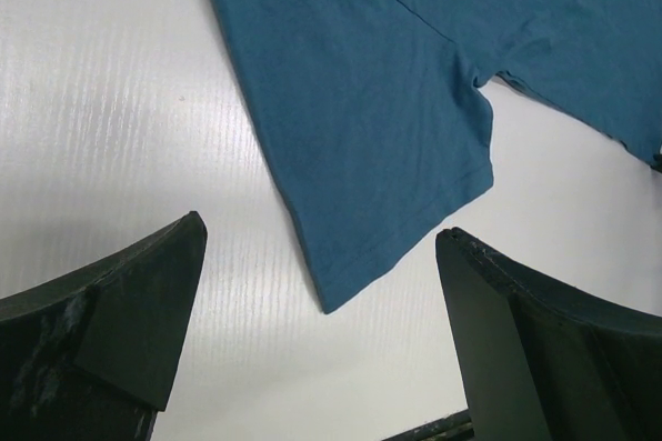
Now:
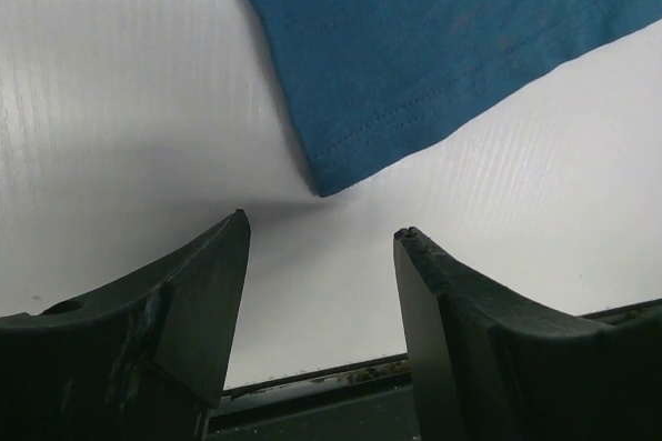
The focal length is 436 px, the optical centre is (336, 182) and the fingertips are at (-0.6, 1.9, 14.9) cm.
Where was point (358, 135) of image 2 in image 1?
[344, 272]
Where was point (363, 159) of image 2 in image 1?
[349, 285]
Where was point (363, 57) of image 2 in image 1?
[343, 226]
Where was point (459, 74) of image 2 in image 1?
[393, 230]
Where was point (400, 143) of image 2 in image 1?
[367, 274]
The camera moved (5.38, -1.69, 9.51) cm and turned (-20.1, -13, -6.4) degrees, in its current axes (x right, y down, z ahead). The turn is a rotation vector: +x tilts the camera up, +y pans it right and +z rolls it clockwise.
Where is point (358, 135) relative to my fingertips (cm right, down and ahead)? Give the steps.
Same point in image 1: (344, 272)
Lens distortion: small
With the camera's turn undone = (344, 272) rotated by (20.1, 13, 6.4) degrees = (444, 123)
Disparity in x = 444 − 358 = 86 px
Pixels from centre = 444 − 336 = 108 px
Depth = (focal length × move right − pixels from centre × move ahead) / disparity = (436 × 5.38 − 108 × 9.51) / 86 = (2345.68 − 1027.08) / 86 = 1318.6 / 86 = 15.3 cm
Right of the camera = (x − centre x) × depth / focal length = (358 − 336) × 15.3 / 436 = 0.8 cm
Down from the camera = (y − centre y) × depth / focal length = (135 − 182) × 15.3 / 436 = -1.6 cm
Offset = (right, down, depth) − fingertips = (0.8, -1.6, 15.3) − (-0.6, 1.9, 14.9) = (1.4, -3.5, 0.4) cm
Would closing now pinch that exact spot? no
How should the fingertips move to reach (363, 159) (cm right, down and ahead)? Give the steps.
Same point in image 1: (349, 285)
Lens distortion: small
With the camera's turn undone = (349, 285) rotated by (20.1, 13, 6.4) degrees = (447, 137)
Disparity in x = 447 − 363 = 84 px
Pixels from centre = 447 − 336 = 111 px
Depth = (focal length × move right − pixels from centre × move ahead) / disparity = (436 × 5.38 − 111 × 9.51) / 84 = (2345.68 − 1055.61) / 84 = 1290.07 / 84 = 15.4 cm
Right of the camera = (x − centre x) × depth / focal length = (363 − 336) × 15.4 / 436 = 1.0 cm
Down from the camera = (y − centre y) × depth / focal length = (159 − 182) × 15.4 / 436 = -0.8 cm
Offset = (right, down, depth) − fingertips = (1.0, -0.8, 15.4) − (-0.6, 1.9, 14.9) = (1.6, -2.7, 0.5) cm
Would closing now pinch that exact spot? no
